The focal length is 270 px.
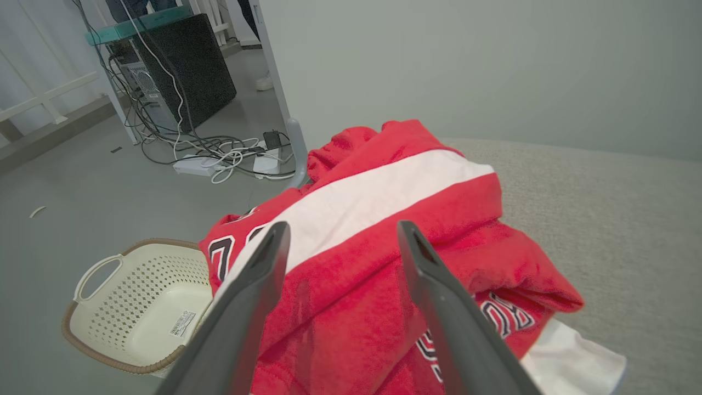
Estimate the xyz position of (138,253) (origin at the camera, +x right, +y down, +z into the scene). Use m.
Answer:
(-0.451, 0.090, 0.554)

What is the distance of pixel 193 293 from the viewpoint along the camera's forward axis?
0.603 metres

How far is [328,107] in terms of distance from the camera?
66.4cm

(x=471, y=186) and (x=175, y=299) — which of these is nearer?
(x=471, y=186)

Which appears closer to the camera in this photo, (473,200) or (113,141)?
(473,200)

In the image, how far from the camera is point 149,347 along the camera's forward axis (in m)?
0.529

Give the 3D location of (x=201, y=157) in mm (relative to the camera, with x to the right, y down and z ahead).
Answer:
(-605, -214, 1069)

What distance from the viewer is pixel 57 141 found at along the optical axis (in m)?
1.382

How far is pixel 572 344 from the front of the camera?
0.137 metres

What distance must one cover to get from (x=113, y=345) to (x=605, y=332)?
755 mm

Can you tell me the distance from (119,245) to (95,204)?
0.320 metres

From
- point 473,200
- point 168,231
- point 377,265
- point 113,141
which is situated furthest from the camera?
point 113,141

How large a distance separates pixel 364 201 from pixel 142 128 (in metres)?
1.482

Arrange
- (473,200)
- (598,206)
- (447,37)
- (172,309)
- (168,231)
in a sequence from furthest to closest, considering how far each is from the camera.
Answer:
(168,231), (172,309), (447,37), (598,206), (473,200)

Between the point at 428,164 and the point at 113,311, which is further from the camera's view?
the point at 113,311

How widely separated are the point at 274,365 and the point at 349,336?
0.115ft

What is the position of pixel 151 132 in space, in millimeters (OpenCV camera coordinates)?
(-915, -359, 1198)

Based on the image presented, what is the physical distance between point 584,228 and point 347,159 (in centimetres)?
18.9

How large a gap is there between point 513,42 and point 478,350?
1.846 ft

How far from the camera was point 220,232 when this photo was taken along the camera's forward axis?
0.596 ft

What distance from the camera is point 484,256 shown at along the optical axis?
4.65 inches

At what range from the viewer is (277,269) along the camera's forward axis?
0.086 metres

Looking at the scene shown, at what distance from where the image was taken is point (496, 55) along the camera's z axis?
46.9 cm
